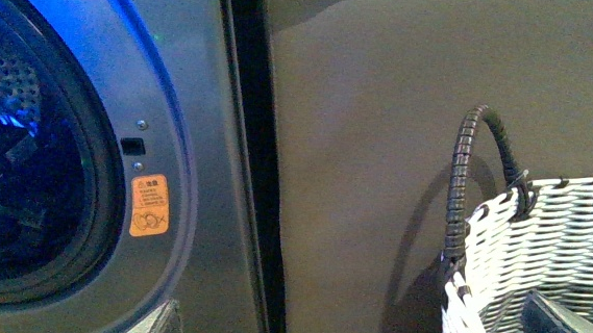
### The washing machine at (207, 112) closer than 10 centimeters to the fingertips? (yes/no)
No.

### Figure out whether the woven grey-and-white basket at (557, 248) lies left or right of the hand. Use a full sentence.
The woven grey-and-white basket at (557, 248) lies to the gripper's right.

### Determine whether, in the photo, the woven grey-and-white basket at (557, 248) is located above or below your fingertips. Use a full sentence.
The woven grey-and-white basket at (557, 248) appears above the fingertips in the photo.

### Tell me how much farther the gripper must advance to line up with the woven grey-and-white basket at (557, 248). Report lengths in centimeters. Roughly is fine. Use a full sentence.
The forward offset of the woven grey-and-white basket at (557, 248) from the gripper's fingertips along the tool axis is 25 centimeters.

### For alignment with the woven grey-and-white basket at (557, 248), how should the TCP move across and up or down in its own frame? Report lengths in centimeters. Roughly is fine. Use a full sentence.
The alignment correction needed for the woven grey-and-white basket at (557, 248) in the tool frame is 23 centimeters to the right and 16 centimeters down.

